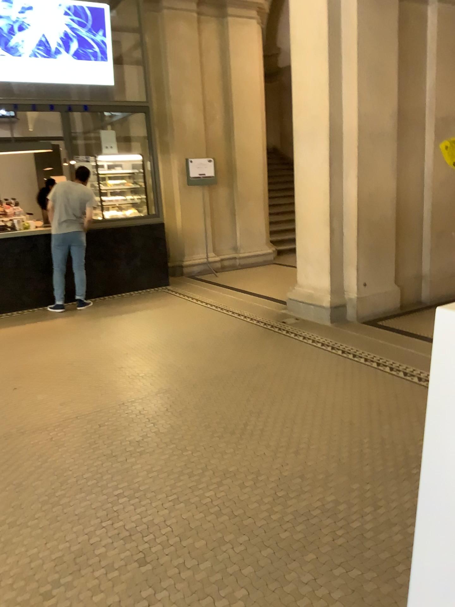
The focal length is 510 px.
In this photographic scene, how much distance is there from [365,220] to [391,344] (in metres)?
1.27

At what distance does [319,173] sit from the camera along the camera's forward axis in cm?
488

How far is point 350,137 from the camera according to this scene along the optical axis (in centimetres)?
471

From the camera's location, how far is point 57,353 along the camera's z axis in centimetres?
459

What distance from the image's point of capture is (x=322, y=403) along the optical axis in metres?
3.25

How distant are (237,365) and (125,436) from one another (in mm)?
1278

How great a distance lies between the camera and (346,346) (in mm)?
4258

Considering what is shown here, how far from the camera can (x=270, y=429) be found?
2.96 m

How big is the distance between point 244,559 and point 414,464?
3.44ft

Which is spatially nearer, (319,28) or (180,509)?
(180,509)

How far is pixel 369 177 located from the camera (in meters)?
4.75

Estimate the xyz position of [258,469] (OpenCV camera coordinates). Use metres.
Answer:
(0.15, 0.84, 2.55)

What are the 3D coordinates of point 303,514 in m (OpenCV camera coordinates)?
(0.32, 0.92, 2.19)

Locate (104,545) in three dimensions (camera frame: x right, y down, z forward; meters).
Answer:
(-0.51, 1.00, 2.09)

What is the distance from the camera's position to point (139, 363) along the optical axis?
4.21 meters

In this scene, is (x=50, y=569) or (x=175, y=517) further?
(x=175, y=517)

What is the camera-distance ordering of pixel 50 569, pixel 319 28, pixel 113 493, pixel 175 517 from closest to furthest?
1. pixel 50 569
2. pixel 175 517
3. pixel 113 493
4. pixel 319 28

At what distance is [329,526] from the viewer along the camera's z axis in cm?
211

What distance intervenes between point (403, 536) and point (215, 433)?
1.21 meters

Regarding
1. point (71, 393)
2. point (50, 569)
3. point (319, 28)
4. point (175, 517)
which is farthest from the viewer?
point (319, 28)

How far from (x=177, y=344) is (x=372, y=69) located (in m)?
3.02

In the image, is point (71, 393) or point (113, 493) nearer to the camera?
point (113, 493)

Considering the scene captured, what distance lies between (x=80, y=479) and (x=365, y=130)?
3805 mm
